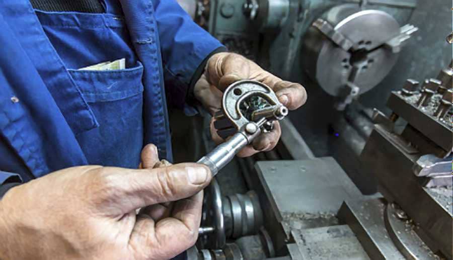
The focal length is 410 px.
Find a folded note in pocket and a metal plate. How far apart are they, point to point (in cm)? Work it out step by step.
Folded note in pocket: pixel (107, 66), depth ≈ 52.0 cm
Metal plate: pixel (306, 185), depth ≈ 65.1 cm
Difference across the image ≈ 32.5 cm
Depth difference = 65.1 - 52.0 = 13.1 cm
Distance = sqrt(difference across the image^2 + depth difference^2) = sqrt(32.5^2 + 13.1^2) = 35.0 cm
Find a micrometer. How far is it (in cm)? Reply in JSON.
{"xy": [242, 119], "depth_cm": 48.4}
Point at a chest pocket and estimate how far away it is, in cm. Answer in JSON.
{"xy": [102, 85], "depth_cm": 49.6}
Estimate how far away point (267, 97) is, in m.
0.501
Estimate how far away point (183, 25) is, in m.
0.623
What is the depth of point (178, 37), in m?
0.613
